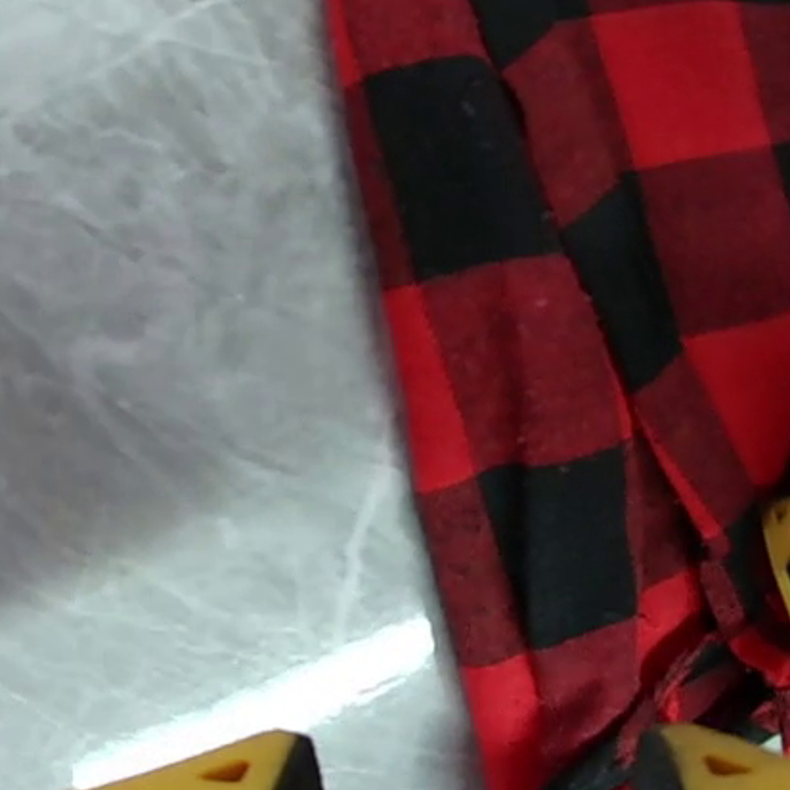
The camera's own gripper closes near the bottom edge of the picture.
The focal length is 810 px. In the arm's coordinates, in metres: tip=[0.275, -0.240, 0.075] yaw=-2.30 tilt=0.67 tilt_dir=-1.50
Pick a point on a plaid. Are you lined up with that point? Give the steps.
Plaid: at (626, 0)
Where the gripper would land if lowered vertically: (321, 605)
Offset right in the picture ≈ 0.066 m
Offset up in the picture ≈ 0.130 m
Picture right, in the arm's axes = (cos(yaw), sin(yaw)) = (cos(-2.30), sin(-2.30)) = (-0.666, -0.746)
Picture up, in the arm's axes = (-sin(yaw), cos(yaw)) = (0.746, -0.666)
Move = offset right × picture right + offset up × picture up = 0.066 × (-0.666, -0.746) + 0.130 × (0.746, -0.666) = (0.053, -0.136) m
Goal = tip + move = (0.275, -0.240) + (0.053, -0.136) = (0.328, -0.376) m
Length of the move = √(0.053² + (-0.136)²) = 0.146 m
Lined up (within 0.02 m)? 0.146 ≥ 0.02, so no
